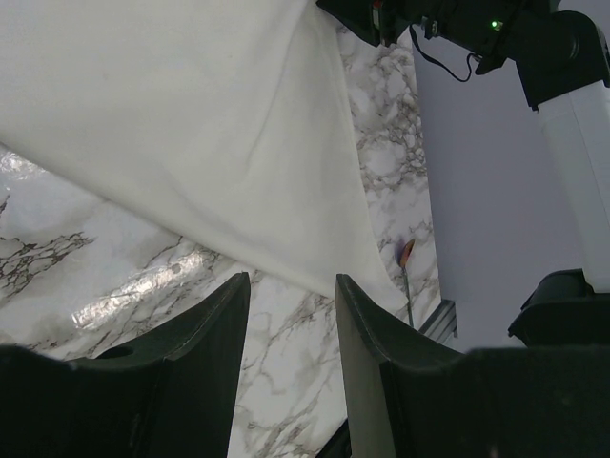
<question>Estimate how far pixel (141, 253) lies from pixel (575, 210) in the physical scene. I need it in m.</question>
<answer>0.379 meters</answer>
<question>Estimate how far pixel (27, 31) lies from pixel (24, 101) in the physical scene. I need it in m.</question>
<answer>0.045 meters</answer>
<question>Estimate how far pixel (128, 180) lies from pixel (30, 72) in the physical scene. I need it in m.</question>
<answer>0.091 meters</answer>
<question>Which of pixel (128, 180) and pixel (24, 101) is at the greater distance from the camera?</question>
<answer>pixel (128, 180)</answer>
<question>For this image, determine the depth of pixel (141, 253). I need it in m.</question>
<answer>0.304 meters</answer>
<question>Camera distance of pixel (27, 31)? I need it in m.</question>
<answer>0.239 meters</answer>
